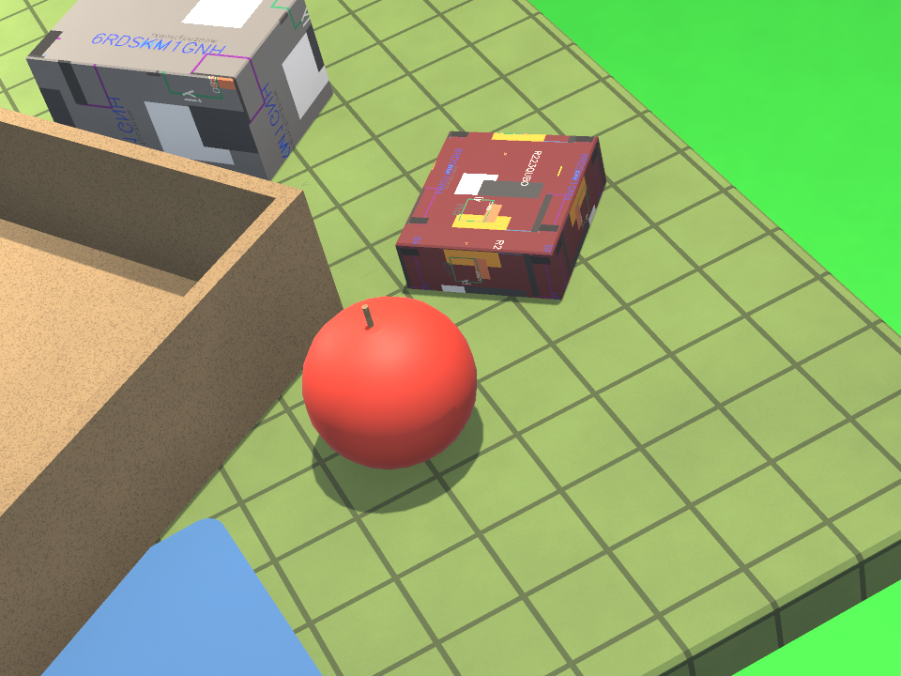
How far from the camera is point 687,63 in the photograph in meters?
1.97

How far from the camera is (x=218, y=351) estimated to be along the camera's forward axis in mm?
723

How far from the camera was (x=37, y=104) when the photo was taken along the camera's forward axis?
38.26 inches

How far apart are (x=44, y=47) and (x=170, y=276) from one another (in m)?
0.15

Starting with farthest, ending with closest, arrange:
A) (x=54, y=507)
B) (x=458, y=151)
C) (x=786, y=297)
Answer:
1. (x=458, y=151)
2. (x=786, y=297)
3. (x=54, y=507)

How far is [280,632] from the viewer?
67.4cm

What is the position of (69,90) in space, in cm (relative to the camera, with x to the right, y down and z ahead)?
(-19.1, -12.4, 89.1)

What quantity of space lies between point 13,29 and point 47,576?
1.518ft

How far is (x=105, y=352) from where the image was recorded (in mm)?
805

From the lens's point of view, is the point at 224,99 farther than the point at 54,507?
Yes

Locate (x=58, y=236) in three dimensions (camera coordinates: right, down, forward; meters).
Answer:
(-0.192, -0.050, 0.873)

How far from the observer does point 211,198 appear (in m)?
0.77

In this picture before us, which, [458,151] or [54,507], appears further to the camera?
[458,151]

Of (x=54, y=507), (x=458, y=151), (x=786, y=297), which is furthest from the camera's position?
(x=458, y=151)

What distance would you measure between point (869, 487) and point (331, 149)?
0.34 meters

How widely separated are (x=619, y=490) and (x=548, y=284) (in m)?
0.12

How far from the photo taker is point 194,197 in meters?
0.78

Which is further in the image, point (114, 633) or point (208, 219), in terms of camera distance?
point (208, 219)

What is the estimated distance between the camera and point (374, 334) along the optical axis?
2.259 ft

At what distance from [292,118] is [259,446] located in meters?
0.21

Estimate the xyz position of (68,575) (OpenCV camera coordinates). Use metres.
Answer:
(-0.146, 0.091, 0.681)

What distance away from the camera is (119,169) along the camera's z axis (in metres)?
0.80

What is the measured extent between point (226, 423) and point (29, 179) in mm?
190
